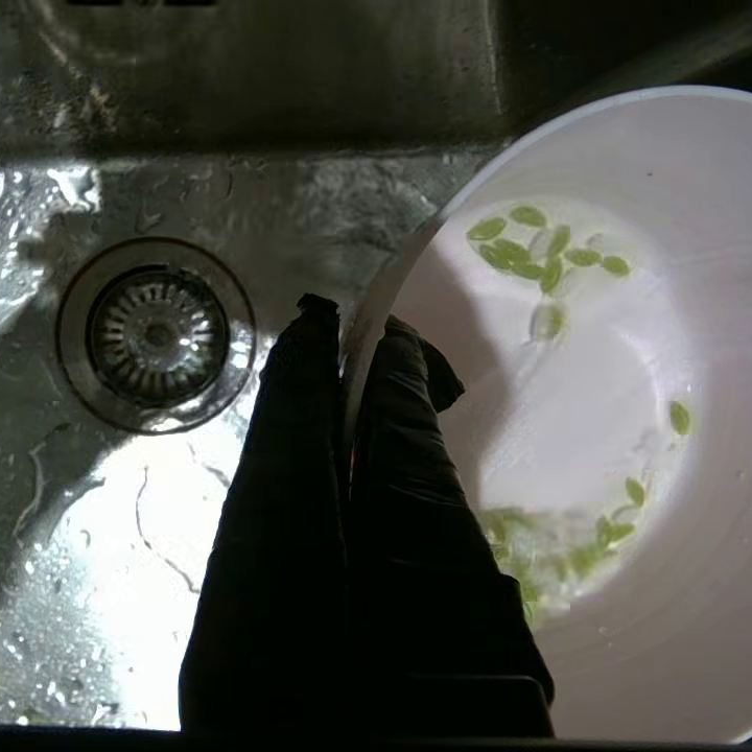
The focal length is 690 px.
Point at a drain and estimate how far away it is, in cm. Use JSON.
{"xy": [156, 330], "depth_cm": 39.8}
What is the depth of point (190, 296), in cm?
40.0
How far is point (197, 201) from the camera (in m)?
0.39
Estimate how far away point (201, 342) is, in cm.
40.4
